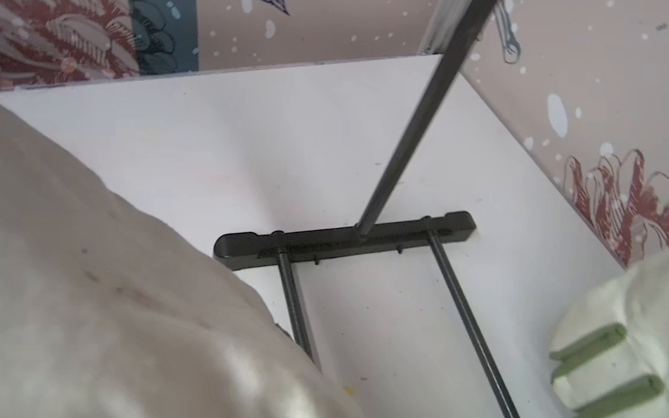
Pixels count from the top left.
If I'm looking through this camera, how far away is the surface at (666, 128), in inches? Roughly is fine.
~21 inches
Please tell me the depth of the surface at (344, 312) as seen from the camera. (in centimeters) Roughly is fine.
~40 centimeters
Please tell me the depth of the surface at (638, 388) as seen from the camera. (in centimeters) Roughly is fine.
~25 centimeters
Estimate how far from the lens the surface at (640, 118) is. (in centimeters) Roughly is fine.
~56 centimeters
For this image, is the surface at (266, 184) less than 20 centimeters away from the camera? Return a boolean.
false
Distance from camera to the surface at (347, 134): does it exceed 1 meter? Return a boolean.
false
